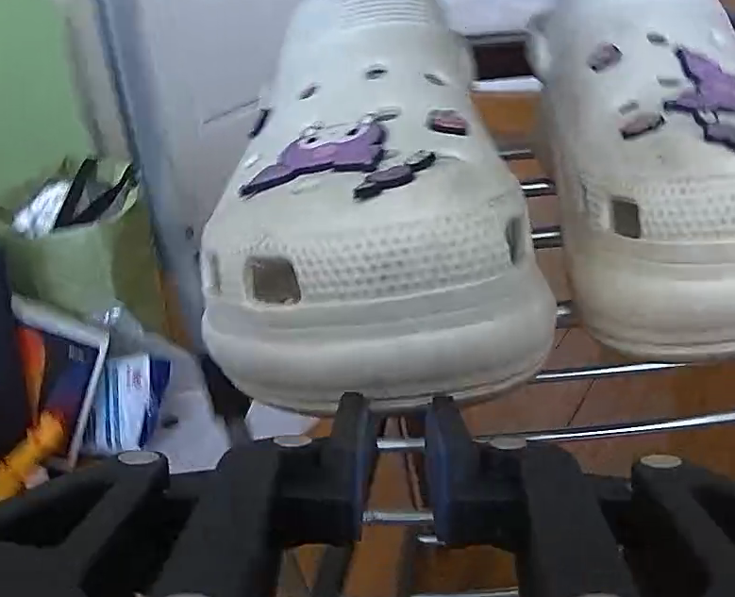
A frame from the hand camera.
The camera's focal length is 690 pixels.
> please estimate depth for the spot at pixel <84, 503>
roughly 81 millimeters
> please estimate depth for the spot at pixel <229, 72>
roughly 1364 millimeters
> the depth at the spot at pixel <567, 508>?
roughly 76 millimeters
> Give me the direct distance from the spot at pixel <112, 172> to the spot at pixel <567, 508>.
roughly 872 millimeters
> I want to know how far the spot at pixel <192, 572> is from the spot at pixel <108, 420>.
roughly 804 millimeters
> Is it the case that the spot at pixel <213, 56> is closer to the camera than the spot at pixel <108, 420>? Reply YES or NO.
NO
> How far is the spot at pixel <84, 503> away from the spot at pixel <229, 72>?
roughly 1394 millimeters
